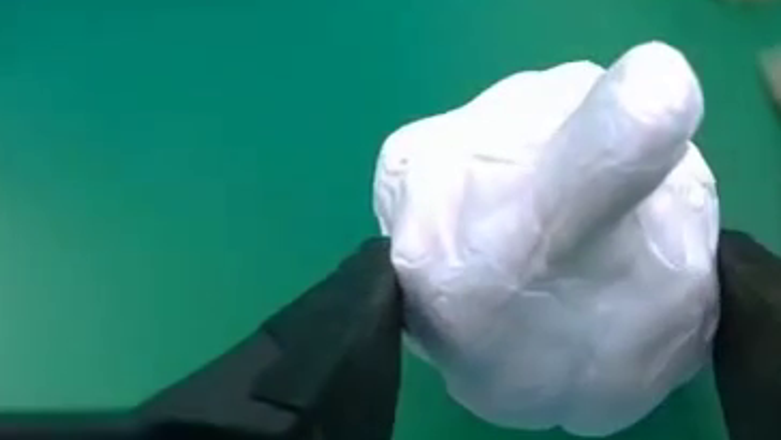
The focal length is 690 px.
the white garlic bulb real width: 1.7 inches
